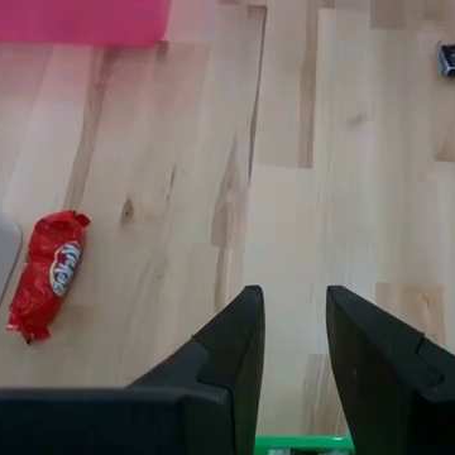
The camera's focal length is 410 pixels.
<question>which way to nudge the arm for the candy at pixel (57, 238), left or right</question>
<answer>Left</answer>
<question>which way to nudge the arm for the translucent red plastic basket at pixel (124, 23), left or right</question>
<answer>Left</answer>
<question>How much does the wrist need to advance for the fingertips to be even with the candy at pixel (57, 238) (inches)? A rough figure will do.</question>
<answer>6 inches</answer>
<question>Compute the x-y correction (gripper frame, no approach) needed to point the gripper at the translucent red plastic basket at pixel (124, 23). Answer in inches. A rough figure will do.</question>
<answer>Left: 4 inches, then up: 4 inches</answer>
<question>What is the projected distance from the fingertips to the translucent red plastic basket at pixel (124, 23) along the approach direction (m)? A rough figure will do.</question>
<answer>0.25 metres</answer>
